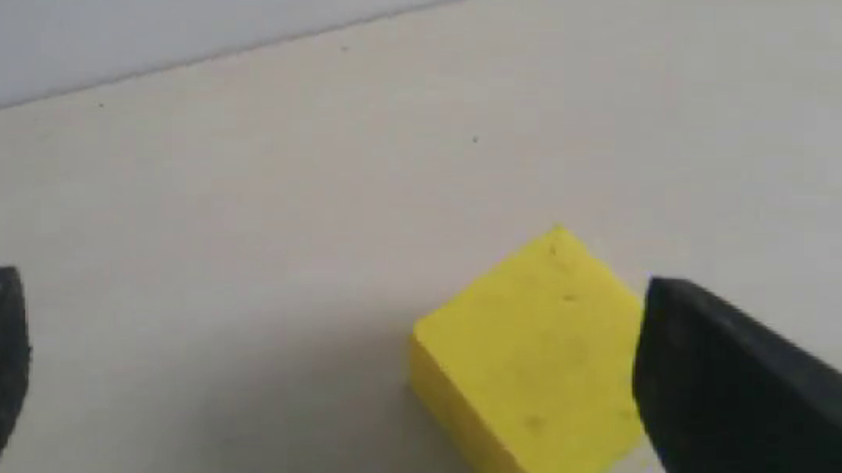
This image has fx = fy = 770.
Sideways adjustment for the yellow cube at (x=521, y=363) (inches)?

1.9 in right

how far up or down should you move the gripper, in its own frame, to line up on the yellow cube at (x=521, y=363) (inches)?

2.5 in down

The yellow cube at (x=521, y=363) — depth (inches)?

About 8.4 in

